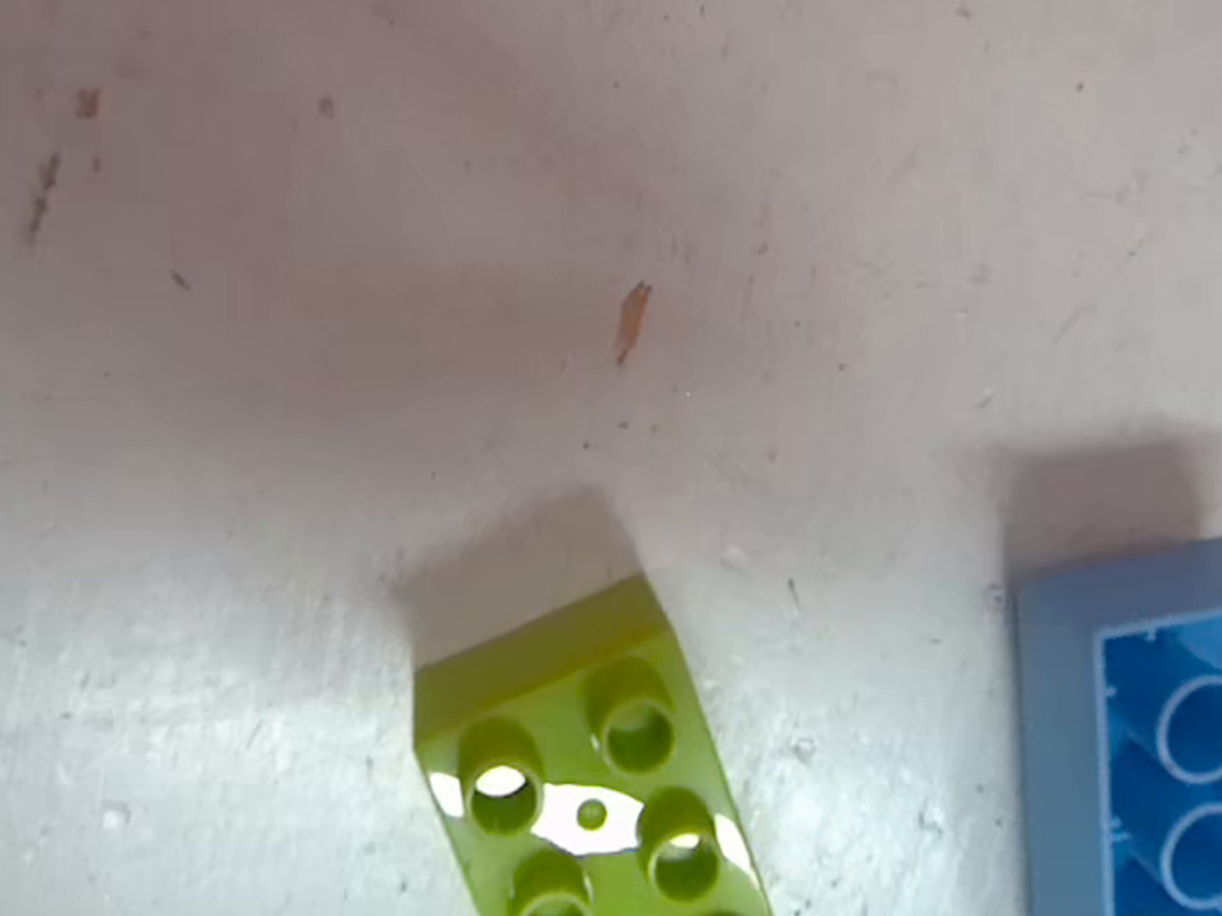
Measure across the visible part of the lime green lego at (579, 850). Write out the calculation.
Physical size: about 3.1 cm
Edges: (472, 893), (728, 792)
Size in the image = sqrt((728 - 472)^2 + (893 - 792)^2) = 275 px
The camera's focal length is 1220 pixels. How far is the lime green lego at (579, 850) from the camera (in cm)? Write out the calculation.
Distance from the camera = focal length * physical size / size in the image = 1220 * 3.1 / 275 = 13.8 cm
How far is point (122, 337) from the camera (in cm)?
14.1
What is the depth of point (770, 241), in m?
0.153
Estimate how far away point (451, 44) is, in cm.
14.3
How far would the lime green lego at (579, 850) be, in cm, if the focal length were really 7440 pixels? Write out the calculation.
Distance from the camera = focal length * physical size / size in the image = 7440 * 3.1 / 275 = 83.9 cm
